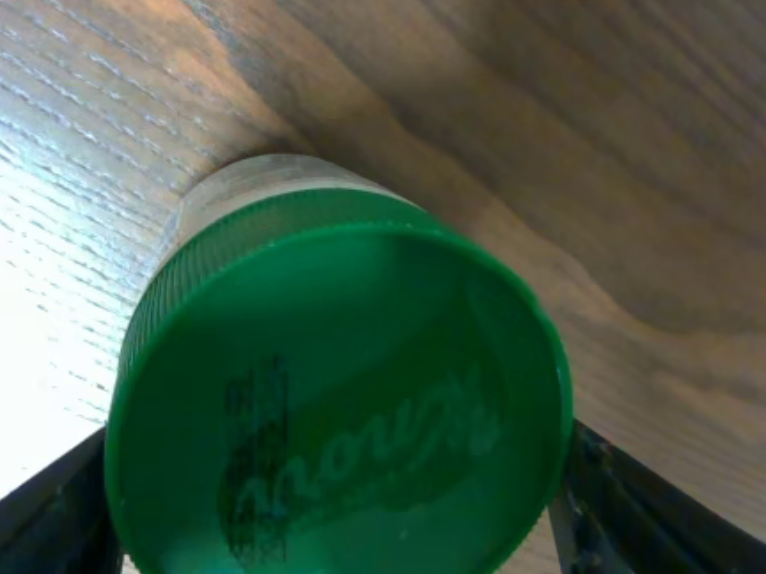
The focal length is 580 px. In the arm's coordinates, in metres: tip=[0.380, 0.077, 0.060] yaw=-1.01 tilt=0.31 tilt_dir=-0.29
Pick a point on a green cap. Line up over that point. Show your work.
Green cap: at (343, 413)
Going straight down, the gripper lands at: (326, 472)
Error right in the picture: about -0.001 m
Error up in the picture: about 0.016 m
Picture right, in the arm's axes = (cos(yaw), sin(yaw)) = (cos(-1.01), sin(-1.01)) = (0.532, -0.847)
Picture up, in the arm's axes = (-sin(yaw), cos(yaw)) = (0.847, 0.532)
Move = error right * picture right + error up * picture up = -0.001 * (0.532, -0.847) + 0.016 * (0.847, 0.532) = (0.013, 0.009) m
New position = tip + move = (0.380, 0.077) + (0.013, 0.009) = (0.393, 0.086) m
Length of the move = sqrt(0.013^2 + 0.009^2) = 0.016 m
Already lined up (within 0.02 m)? 0.016 < 0.02, so yes
